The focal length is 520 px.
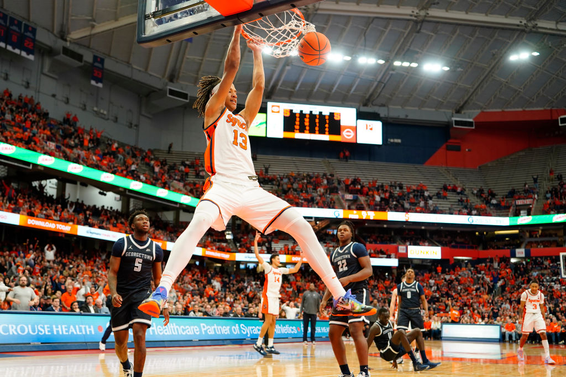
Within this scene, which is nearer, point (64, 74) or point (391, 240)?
point (64, 74)

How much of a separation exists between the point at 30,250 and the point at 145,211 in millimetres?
16420

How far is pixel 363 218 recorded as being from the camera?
34.3m

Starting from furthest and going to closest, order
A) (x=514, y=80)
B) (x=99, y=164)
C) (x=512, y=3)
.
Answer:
(x=514, y=80) → (x=512, y=3) → (x=99, y=164)

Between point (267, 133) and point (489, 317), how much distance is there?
17.1 m

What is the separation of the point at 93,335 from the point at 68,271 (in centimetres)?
777

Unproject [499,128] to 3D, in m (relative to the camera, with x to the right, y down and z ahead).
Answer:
(17.40, -4.79, 41.94)

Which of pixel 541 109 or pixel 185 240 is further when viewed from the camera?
pixel 541 109

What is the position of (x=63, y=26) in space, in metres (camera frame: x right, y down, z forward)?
(-11.72, -8.66, 27.97)

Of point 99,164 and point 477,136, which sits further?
point 477,136

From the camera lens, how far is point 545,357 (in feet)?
43.0

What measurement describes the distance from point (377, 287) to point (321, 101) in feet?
46.6

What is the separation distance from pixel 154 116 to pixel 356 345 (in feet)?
105

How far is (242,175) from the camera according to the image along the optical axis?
15.5ft

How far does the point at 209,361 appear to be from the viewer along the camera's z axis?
33.5 feet

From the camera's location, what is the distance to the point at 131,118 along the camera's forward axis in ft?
113

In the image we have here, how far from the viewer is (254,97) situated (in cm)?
523

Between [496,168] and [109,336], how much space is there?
121ft

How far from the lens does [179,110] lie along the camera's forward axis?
37.5 meters

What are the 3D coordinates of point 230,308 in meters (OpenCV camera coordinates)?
(-2.30, 5.22, 22.77)

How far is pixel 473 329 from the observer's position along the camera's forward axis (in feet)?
82.0

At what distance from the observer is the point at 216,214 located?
4.36 m

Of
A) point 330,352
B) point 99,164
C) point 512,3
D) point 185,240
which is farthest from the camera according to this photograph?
point 512,3
